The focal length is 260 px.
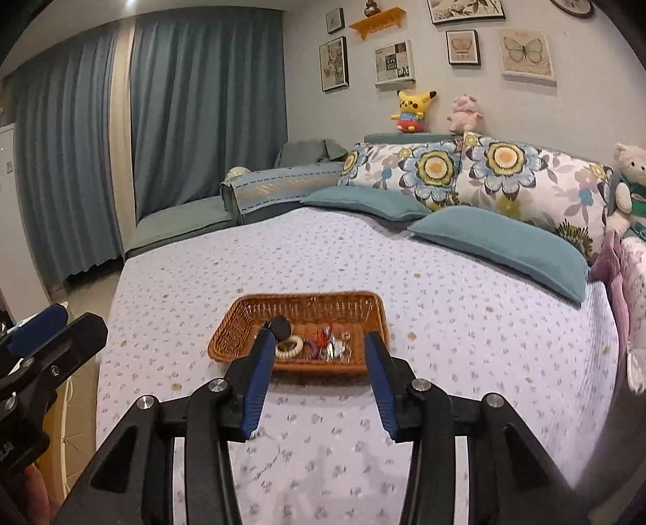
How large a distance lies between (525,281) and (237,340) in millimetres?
741

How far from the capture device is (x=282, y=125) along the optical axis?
236.9 cm

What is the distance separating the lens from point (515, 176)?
67.8 cm

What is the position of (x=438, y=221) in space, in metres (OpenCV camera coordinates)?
(0.394, -0.143, 0.800)

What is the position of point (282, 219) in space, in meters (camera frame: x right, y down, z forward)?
(-0.199, -0.210, 1.221)

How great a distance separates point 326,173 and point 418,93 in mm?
761

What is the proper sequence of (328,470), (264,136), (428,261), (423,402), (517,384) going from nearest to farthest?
(423,402) < (328,470) < (517,384) < (428,261) < (264,136)

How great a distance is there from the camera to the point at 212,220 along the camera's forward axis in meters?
1.43

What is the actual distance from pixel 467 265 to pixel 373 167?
2.465ft

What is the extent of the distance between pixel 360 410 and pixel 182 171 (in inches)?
95.41

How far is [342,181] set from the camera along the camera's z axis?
55.36 inches

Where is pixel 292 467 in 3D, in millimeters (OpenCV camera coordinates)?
(-37, 252, 236)

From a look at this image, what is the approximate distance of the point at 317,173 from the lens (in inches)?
57.12

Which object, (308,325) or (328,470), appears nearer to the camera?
(328,470)

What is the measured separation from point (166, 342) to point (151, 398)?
0.49m

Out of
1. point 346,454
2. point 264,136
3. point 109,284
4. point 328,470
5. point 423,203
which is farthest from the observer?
point 264,136

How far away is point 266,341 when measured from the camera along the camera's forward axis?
109mm

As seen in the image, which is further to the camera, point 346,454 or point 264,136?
point 264,136

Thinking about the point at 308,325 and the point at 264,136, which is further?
the point at 264,136

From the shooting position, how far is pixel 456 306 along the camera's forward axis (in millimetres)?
523

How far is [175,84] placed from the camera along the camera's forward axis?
5.263ft

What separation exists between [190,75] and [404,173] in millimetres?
2188

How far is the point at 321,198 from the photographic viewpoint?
1.23m
